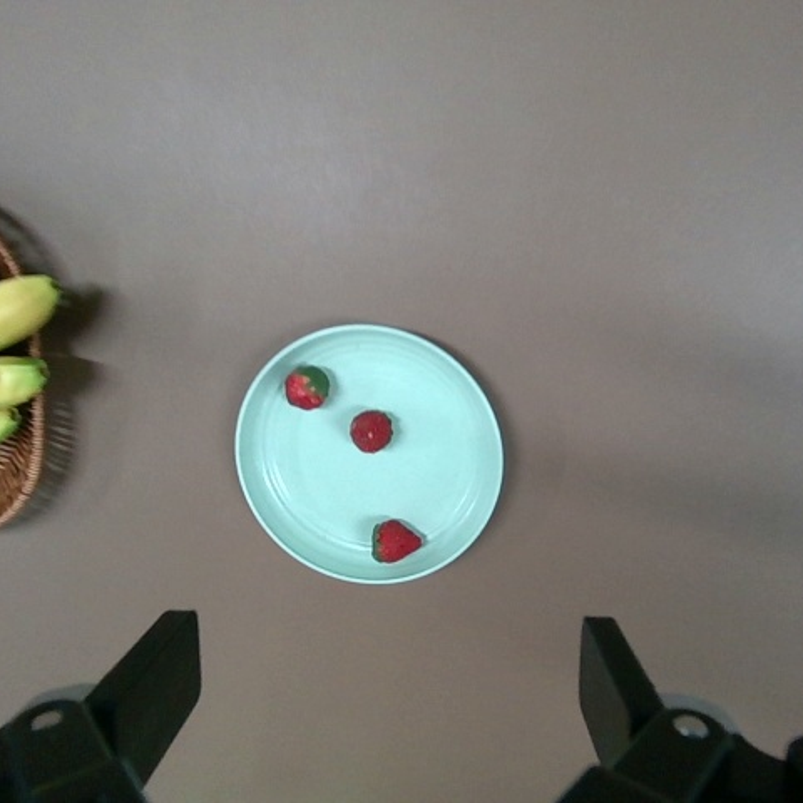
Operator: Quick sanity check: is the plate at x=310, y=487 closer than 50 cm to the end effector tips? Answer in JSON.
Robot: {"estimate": true}
